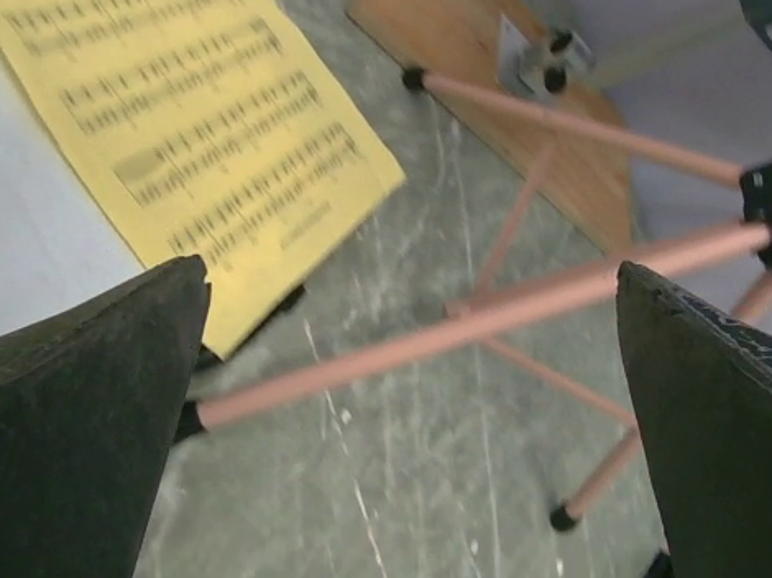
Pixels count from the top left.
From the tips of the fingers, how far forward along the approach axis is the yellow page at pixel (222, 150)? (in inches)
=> 7 in.
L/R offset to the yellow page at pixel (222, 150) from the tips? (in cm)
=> Estimate: 11 cm left.
